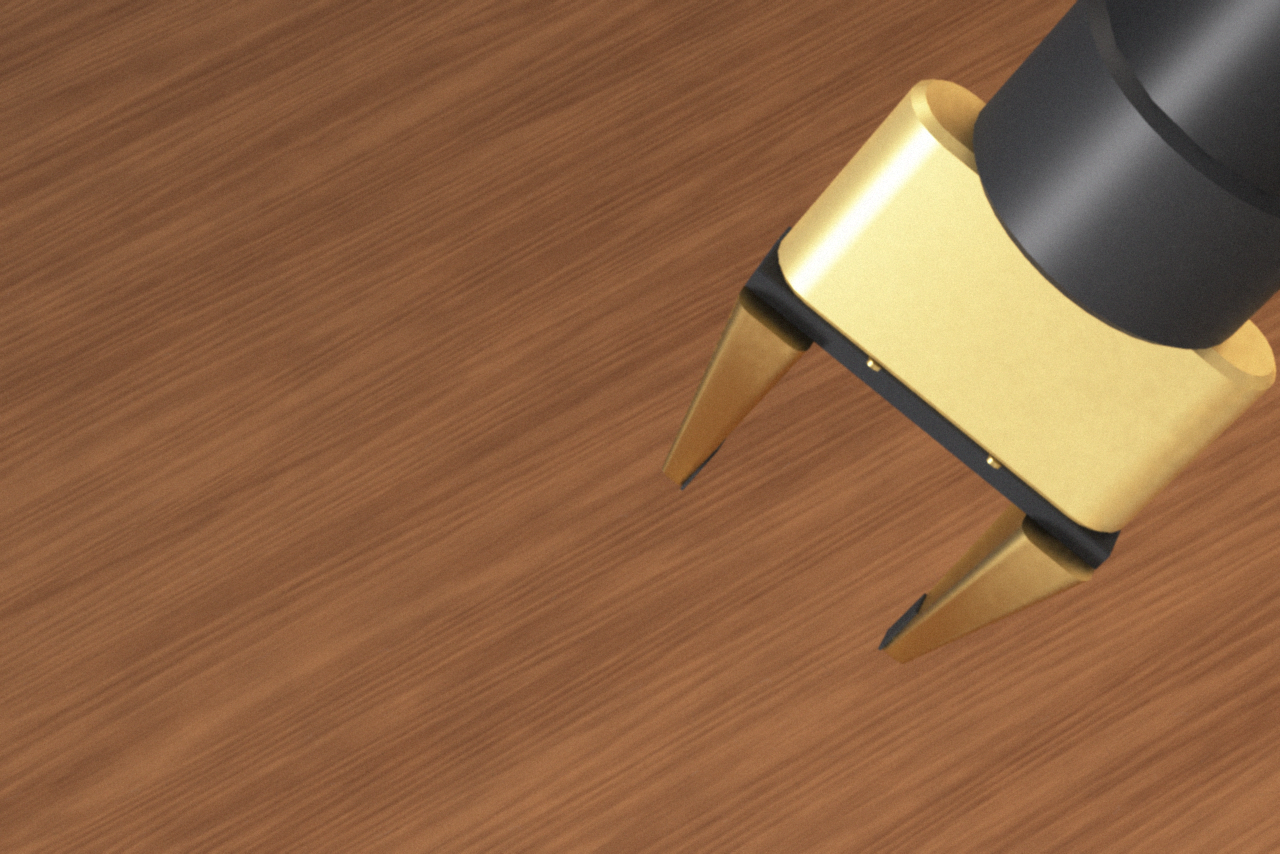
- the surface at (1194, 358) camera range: 0.63 m
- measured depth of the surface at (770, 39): 2.30 m
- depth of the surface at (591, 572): 1.95 m
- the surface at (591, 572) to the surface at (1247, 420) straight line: 0.43 m
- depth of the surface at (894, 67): 2.25 m
